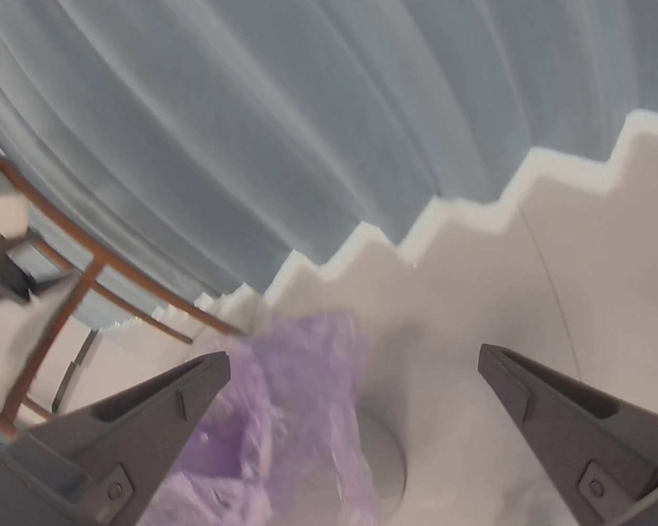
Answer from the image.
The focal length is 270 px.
The surface at 414,72 and the surface at 403,437 are 18.8 in apart.
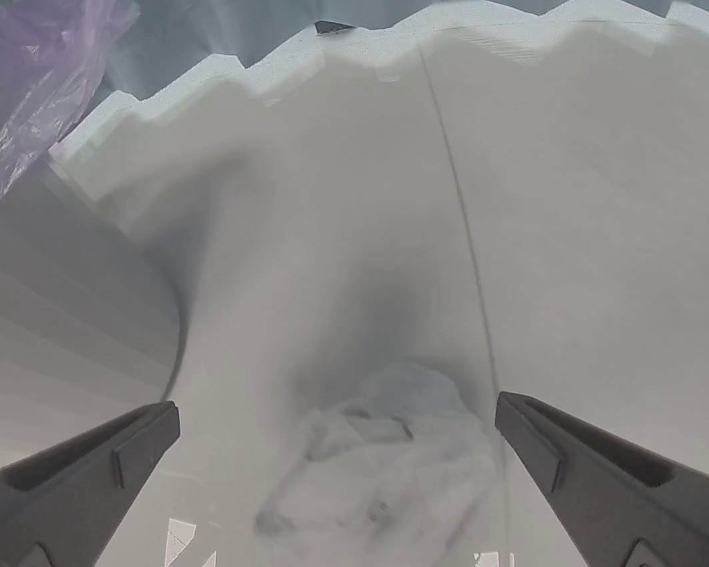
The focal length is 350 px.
The surface at 335,328 and the surface at 354,374 are 1.4 in apart.
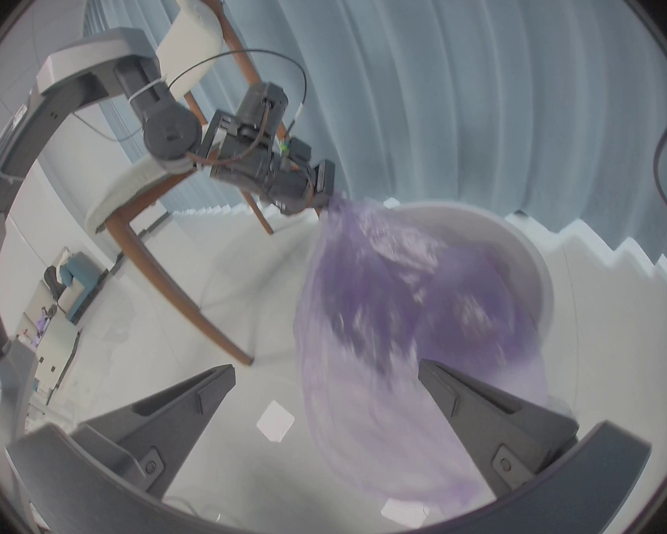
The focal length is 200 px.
The surface at 270,268 and the surface at 391,124 are 23.2 in apart.
